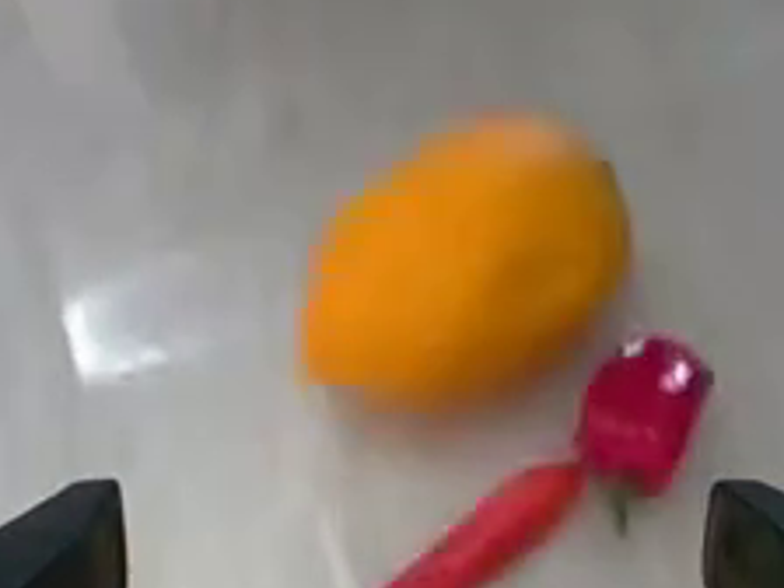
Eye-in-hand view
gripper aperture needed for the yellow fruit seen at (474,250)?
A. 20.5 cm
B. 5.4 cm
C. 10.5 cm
B
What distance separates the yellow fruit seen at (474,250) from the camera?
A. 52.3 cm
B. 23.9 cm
B
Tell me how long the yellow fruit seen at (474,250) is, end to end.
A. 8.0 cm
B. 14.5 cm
A
